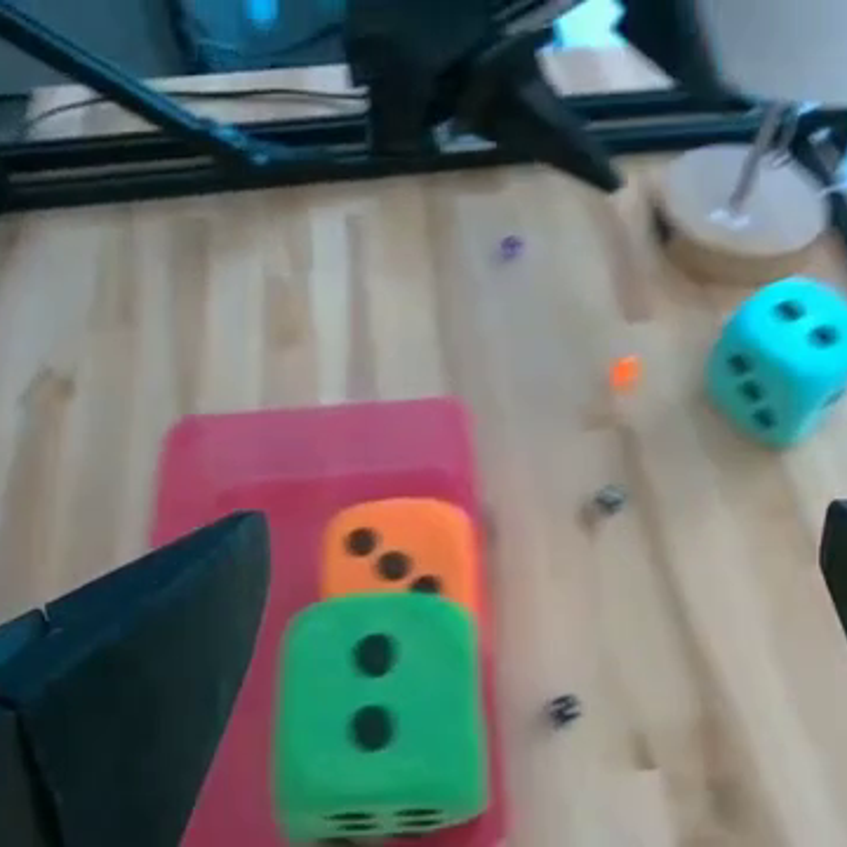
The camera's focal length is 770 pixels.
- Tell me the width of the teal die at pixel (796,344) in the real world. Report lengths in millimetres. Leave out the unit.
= 109
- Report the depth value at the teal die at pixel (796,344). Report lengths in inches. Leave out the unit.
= 19
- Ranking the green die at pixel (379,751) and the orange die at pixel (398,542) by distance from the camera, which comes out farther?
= orange die
